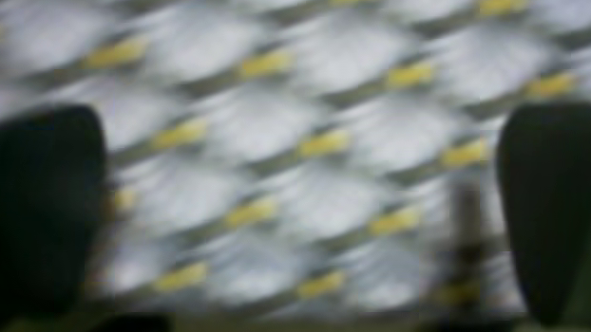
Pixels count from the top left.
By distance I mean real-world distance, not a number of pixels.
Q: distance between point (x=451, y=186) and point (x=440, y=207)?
7 mm.
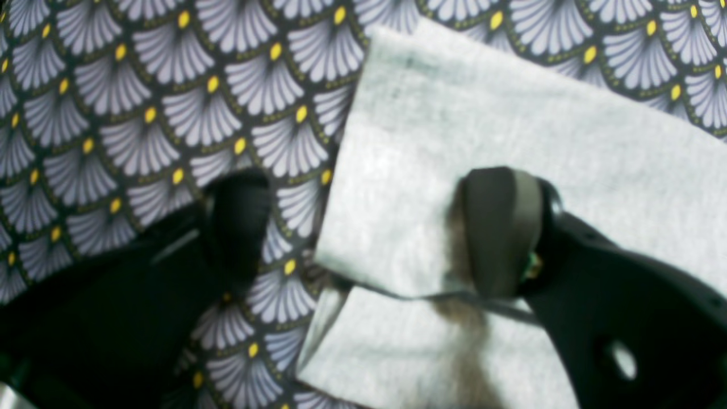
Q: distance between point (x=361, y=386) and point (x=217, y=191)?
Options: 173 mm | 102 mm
102 mm
